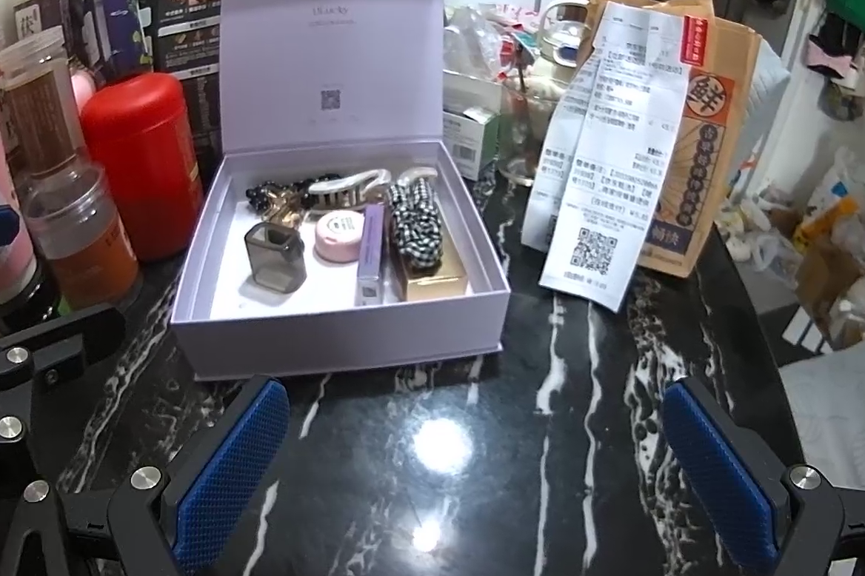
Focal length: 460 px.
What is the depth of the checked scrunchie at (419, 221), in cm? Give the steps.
Actual size ~ 3.6 cm
Opposite edges: (390, 227), (440, 222)
Size in pixels = sqrt((440 - 390)**2 + (227 - 222)**2) = 50 px
Distance from the camera = focal length * actual size / size in pixels = 460 * 3.6 / 50 = 33.1 cm
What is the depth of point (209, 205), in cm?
34.0
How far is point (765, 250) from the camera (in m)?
1.674
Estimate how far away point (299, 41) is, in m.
0.385
